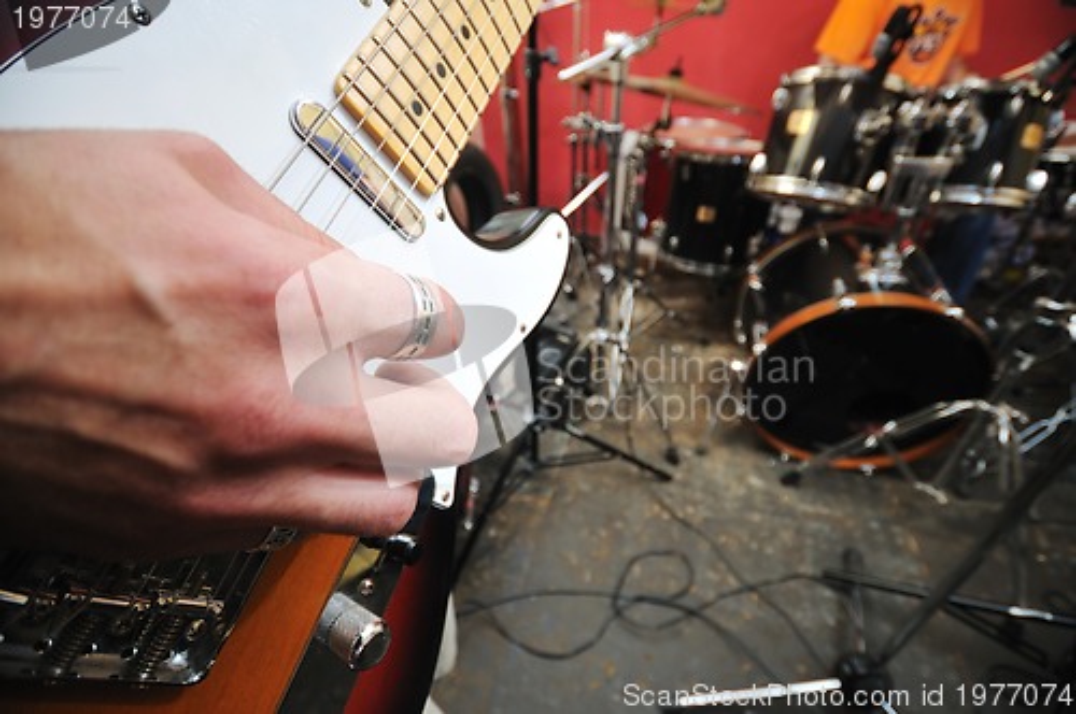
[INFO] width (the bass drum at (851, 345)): 58.1 centimetres
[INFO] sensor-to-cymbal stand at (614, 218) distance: 112.0 centimetres
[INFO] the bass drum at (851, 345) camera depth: 110.7 centimetres
